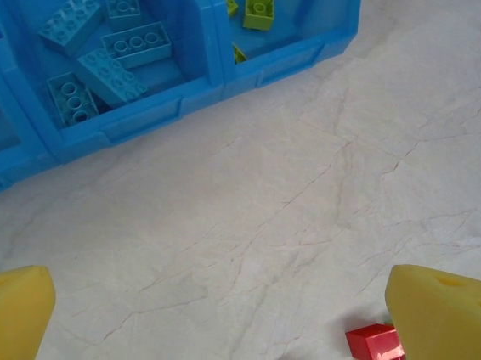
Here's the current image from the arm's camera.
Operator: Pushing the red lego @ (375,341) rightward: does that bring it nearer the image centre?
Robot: No
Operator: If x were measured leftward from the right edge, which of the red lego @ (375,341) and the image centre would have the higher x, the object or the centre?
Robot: The centre
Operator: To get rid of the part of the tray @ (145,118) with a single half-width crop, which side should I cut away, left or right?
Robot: Left
